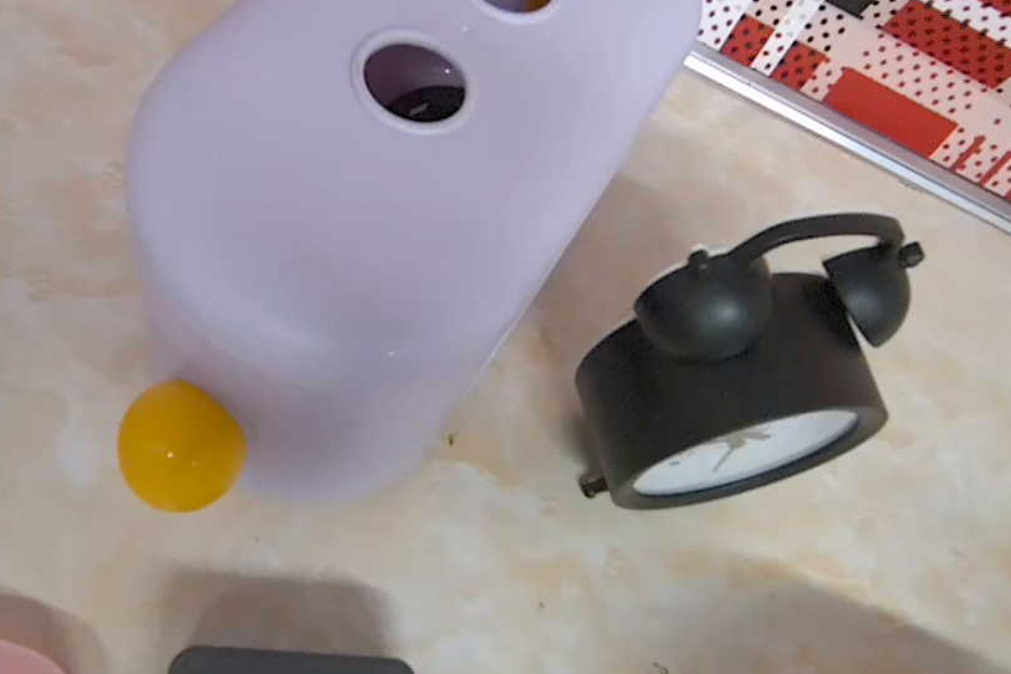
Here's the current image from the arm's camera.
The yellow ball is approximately 3cm in width.
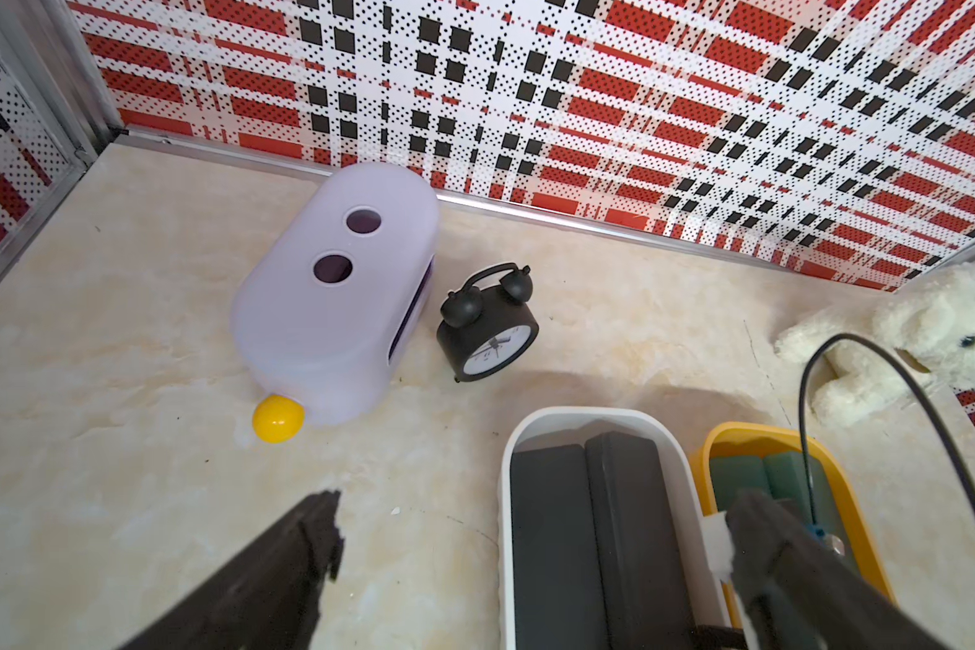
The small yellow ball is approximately 3cm in width.
